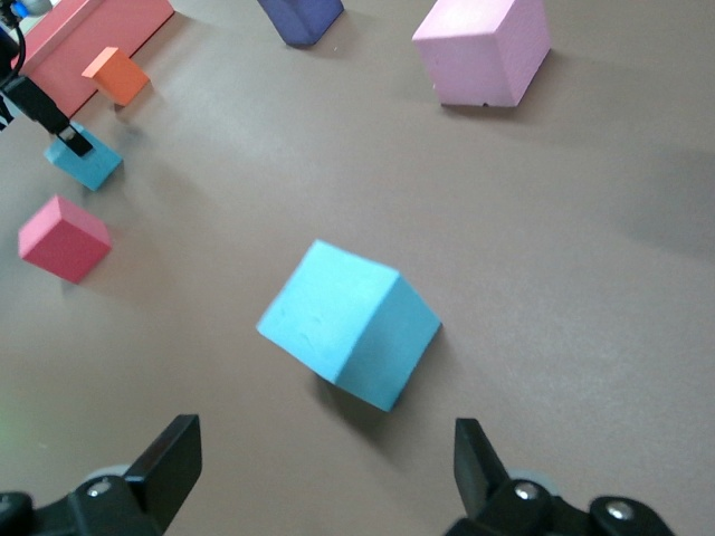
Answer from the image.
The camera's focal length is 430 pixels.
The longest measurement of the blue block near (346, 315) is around 8 cm.
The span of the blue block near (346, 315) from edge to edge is 6 cm.
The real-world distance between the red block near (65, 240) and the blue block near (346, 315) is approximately 40 cm.
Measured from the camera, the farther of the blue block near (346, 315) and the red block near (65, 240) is the red block.
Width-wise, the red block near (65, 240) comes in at 8 cm.
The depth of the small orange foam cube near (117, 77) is 68 cm.
